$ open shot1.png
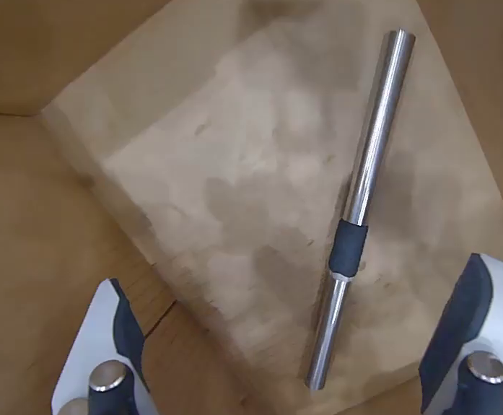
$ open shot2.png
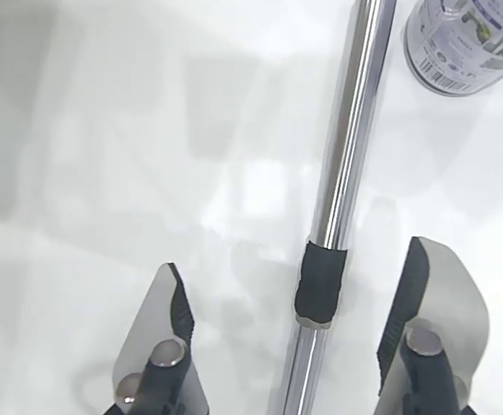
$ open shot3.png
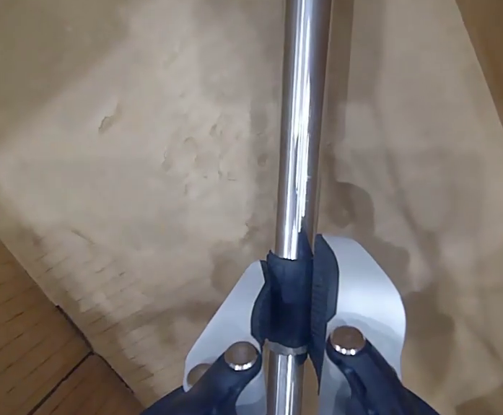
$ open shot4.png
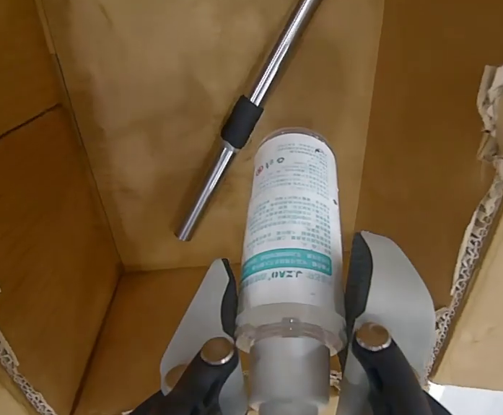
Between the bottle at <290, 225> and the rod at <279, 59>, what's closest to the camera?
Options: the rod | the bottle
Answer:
the bottle
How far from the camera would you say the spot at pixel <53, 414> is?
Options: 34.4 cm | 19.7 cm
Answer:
19.7 cm
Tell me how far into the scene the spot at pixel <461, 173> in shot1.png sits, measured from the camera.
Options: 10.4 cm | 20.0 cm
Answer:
20.0 cm
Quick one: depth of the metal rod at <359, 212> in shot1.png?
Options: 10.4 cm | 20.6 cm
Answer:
20.6 cm
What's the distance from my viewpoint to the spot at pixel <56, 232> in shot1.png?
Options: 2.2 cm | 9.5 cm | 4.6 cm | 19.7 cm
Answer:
19.7 cm
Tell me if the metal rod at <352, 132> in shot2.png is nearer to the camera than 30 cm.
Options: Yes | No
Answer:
Yes
